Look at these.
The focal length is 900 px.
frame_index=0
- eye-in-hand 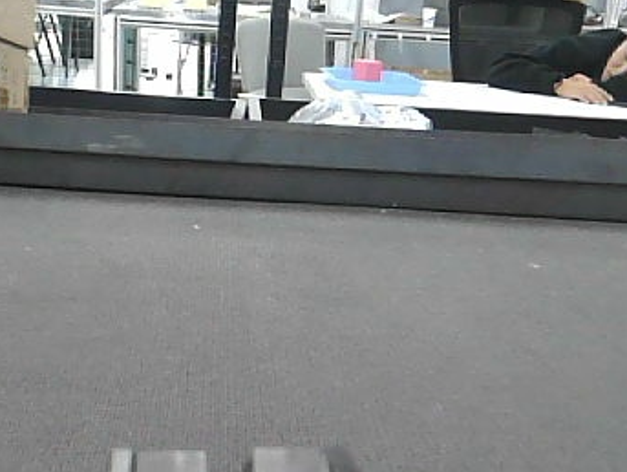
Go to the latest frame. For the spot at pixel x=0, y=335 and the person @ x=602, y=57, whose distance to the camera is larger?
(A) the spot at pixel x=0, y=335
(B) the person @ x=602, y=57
B
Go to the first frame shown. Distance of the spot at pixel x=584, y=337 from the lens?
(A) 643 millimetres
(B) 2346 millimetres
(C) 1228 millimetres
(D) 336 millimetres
A
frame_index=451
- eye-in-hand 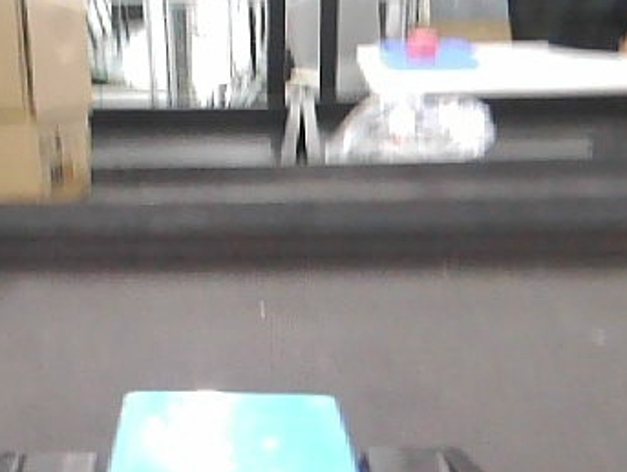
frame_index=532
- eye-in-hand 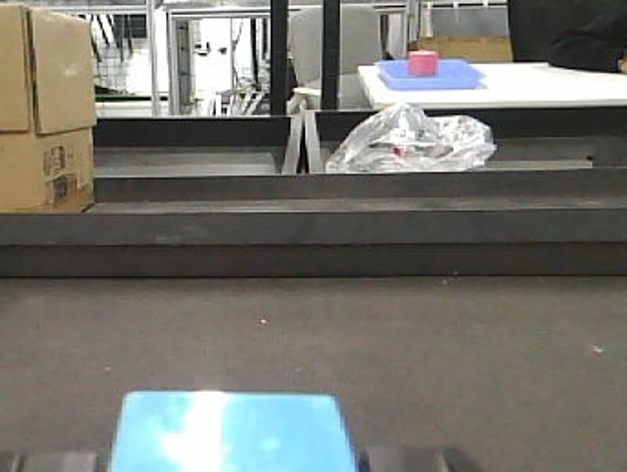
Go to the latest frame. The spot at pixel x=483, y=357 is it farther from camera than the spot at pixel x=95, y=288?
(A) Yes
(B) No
B
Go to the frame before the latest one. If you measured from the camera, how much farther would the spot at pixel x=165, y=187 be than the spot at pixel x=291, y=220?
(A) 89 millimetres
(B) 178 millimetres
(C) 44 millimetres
B
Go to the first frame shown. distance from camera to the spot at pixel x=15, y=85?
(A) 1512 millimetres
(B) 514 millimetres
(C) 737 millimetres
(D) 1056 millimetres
D
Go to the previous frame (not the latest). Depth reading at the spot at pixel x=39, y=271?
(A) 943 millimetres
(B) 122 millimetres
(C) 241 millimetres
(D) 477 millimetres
A
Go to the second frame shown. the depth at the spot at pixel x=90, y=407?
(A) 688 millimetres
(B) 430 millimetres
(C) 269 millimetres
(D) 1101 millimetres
A
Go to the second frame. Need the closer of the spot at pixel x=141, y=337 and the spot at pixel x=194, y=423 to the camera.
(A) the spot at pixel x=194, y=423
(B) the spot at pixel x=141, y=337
A
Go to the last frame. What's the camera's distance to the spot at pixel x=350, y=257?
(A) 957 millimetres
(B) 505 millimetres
A
